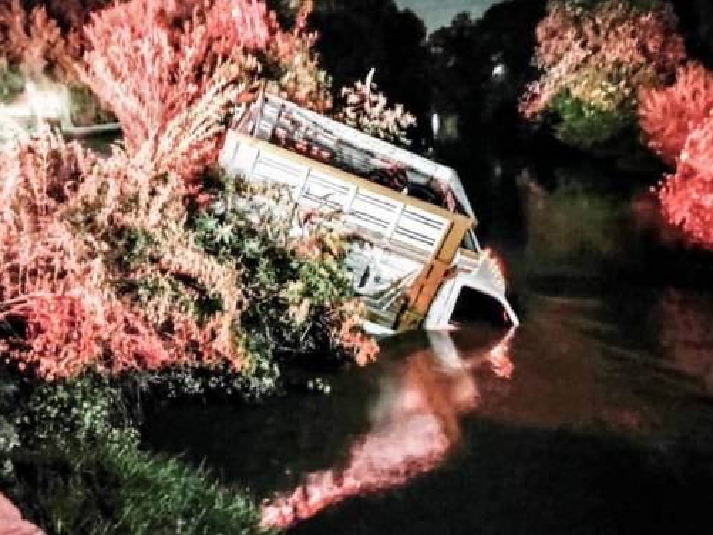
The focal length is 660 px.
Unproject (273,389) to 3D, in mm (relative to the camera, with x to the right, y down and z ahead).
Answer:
(-1145, 1685, 9077)

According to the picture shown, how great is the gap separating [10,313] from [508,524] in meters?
6.11

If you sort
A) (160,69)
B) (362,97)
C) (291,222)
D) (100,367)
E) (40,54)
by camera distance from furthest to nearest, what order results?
1. (40,54)
2. (362,97)
3. (160,69)
4. (291,222)
5. (100,367)

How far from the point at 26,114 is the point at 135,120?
44.1 feet

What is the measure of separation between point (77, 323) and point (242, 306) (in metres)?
2.07

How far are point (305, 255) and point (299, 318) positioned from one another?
882 millimetres

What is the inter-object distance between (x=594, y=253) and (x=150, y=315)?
1231cm

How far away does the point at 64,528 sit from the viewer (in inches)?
158

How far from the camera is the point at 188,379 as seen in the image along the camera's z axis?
8600 millimetres

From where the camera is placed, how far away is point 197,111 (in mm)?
9100

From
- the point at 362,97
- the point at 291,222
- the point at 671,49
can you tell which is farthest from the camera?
the point at 671,49

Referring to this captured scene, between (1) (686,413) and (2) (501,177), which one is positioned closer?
(1) (686,413)

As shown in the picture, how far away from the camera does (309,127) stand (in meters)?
12.3

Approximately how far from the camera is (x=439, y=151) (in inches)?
1350

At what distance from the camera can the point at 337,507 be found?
7205mm

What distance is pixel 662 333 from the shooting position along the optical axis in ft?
40.3

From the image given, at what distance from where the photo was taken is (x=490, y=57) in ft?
137

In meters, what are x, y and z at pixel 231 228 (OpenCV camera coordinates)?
(-1.69, -0.53, 8.82)

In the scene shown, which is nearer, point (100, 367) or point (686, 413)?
point (100, 367)

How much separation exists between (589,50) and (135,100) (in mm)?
24420

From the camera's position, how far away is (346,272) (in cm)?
974

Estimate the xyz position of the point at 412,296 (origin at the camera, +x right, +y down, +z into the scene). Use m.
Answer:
(0.88, 0.47, 10.50)
